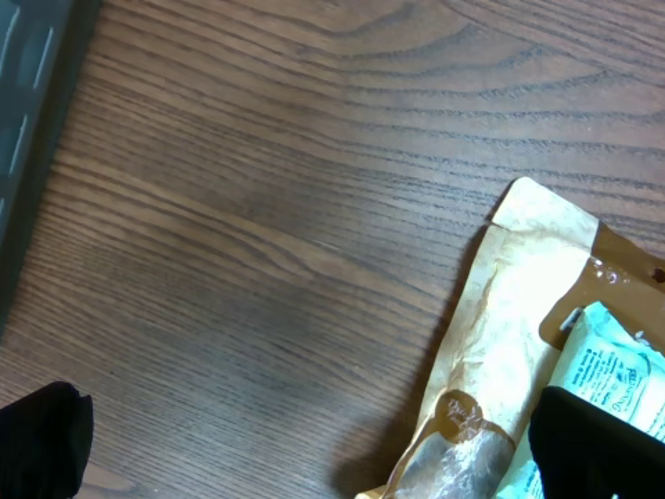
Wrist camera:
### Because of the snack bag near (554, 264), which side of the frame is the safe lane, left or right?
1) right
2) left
2

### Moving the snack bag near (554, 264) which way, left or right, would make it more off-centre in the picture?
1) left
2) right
2

